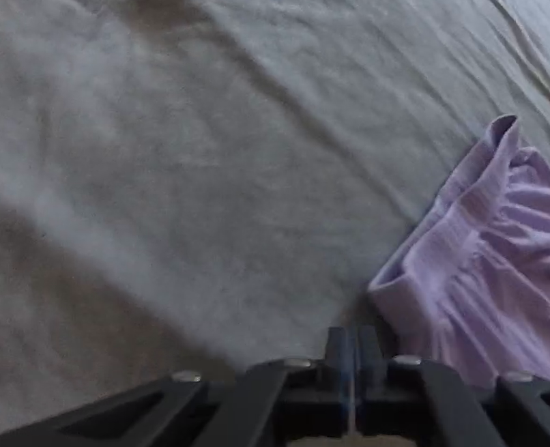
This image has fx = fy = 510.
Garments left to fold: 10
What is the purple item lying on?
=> A wrinkled grey cloth
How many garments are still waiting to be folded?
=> 10 garments
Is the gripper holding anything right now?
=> No, it doesn't appear to be holding anything.
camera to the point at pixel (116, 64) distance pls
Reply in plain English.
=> 19.5 cm or so.
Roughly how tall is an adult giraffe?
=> About 5 metres
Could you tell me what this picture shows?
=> A piece of gathered purple clothing lies on a wrinkled grey cloth surface, with a black gripper at the bottom edge.
